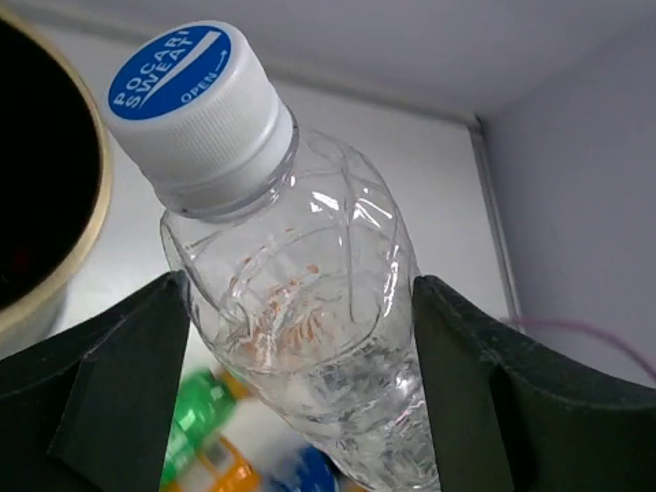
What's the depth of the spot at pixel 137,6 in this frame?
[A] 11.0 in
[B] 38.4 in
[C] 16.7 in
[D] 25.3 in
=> [D]
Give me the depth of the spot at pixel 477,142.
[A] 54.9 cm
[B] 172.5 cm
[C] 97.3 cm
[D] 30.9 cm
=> [C]
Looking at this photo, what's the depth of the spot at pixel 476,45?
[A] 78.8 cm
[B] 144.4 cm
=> [A]
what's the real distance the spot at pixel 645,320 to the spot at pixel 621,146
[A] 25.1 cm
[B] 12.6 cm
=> [A]
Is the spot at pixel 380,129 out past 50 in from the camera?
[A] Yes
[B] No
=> [B]
